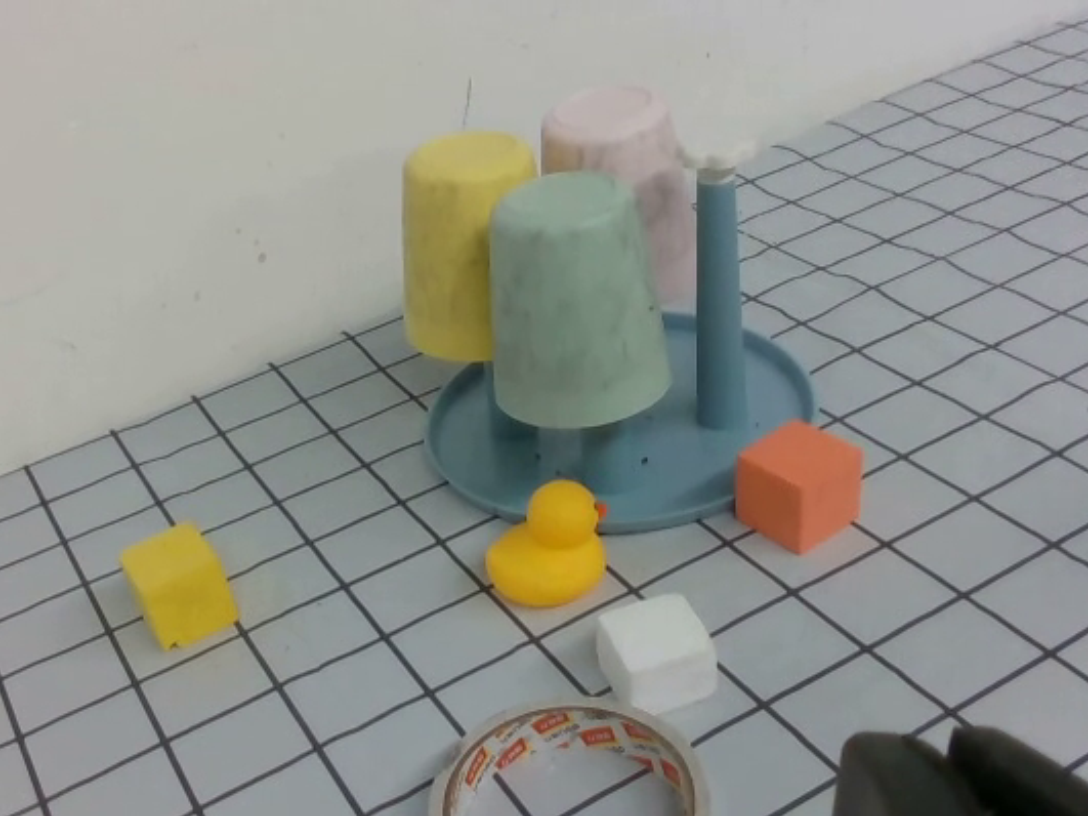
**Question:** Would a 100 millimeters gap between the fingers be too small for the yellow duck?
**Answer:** Nope.

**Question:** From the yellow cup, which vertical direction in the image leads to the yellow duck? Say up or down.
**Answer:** Down.

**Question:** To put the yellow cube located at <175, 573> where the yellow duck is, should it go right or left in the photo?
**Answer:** Right.

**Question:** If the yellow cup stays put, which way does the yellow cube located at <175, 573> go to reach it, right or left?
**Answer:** Right.

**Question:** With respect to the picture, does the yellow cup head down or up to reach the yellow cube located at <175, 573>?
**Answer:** Down.

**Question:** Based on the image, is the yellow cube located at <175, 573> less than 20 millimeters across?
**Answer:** Nope.

